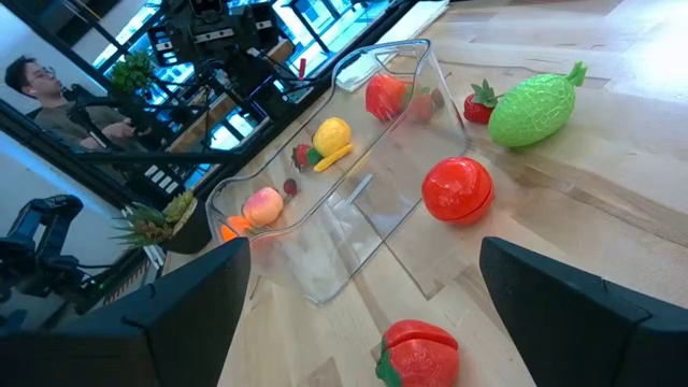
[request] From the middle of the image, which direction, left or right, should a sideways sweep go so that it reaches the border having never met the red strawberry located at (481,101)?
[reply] Left
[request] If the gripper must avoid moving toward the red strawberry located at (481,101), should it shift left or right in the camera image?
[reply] Left
